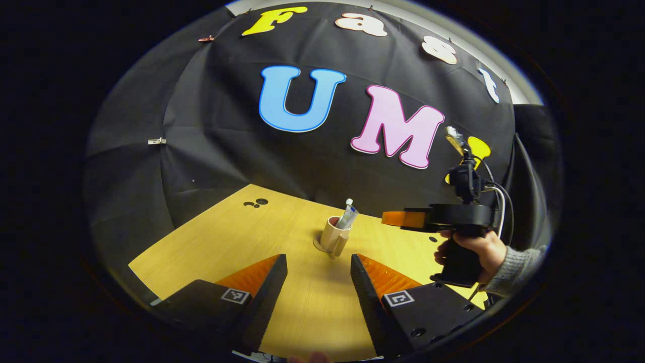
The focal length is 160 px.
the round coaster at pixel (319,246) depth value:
46.5cm
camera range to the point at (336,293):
29.9cm
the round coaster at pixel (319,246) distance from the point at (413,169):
51.2cm
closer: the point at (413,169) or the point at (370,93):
the point at (370,93)
